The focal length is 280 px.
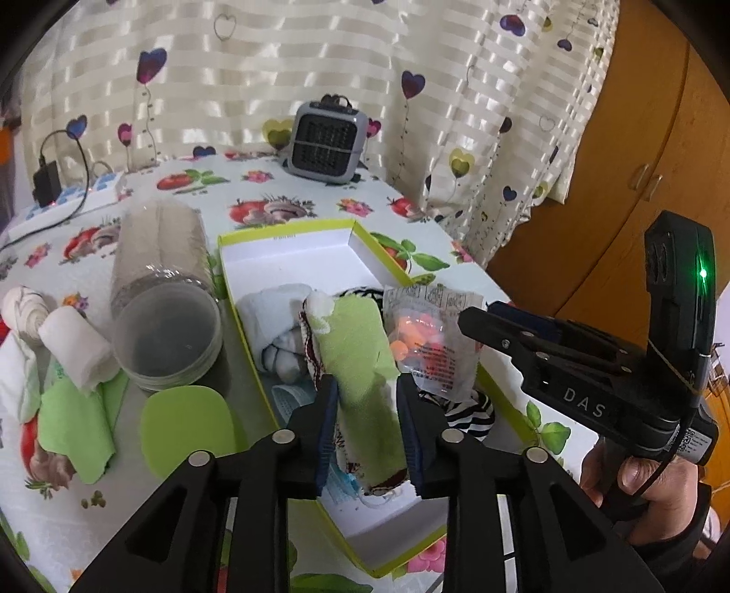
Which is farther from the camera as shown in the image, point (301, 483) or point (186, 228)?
point (186, 228)

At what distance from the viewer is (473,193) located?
815mm

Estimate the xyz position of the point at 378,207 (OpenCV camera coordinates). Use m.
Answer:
(0.022, -0.158, 0.416)

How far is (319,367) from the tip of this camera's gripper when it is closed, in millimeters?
25

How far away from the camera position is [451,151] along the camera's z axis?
22.22 inches

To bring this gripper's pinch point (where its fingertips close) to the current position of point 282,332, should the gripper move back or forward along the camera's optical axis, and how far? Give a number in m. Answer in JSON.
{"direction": "forward", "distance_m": 0.030}

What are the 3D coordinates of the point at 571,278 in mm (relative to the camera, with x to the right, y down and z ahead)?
(688, -103, 748)

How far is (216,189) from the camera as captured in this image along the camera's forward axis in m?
0.35

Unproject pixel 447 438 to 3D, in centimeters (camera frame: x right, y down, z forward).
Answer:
(2.5, 3.9, 7.7)

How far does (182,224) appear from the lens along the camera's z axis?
188 millimetres

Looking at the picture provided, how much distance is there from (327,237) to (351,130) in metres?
0.21

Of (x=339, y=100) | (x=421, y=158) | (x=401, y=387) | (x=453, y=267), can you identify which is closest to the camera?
(x=401, y=387)

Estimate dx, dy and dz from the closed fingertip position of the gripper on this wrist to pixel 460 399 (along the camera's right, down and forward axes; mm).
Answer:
(59, 20, 29)

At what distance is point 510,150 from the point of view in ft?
2.17

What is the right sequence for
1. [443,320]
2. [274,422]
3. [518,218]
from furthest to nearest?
1. [518,218]
2. [443,320]
3. [274,422]

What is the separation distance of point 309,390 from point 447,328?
0.10 metres

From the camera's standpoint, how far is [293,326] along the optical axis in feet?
0.54

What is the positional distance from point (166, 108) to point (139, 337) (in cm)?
45.0

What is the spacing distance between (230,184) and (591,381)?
46.4 centimetres

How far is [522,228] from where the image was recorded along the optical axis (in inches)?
33.25

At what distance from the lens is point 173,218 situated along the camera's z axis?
18.5 centimetres

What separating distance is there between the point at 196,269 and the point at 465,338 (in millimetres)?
189

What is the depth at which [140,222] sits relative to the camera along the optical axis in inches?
6.60

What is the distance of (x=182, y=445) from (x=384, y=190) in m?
0.48

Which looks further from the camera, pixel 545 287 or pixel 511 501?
pixel 545 287

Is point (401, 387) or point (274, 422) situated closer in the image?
point (401, 387)

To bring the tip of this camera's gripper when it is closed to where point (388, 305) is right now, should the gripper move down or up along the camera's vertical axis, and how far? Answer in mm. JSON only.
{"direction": "up", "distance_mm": 38}
